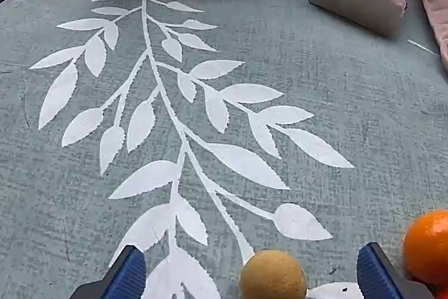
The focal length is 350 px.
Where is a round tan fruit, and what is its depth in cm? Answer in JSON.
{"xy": [272, 284], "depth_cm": 12.3}
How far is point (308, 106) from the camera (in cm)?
21.7
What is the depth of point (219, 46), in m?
0.24
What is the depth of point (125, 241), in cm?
14.1
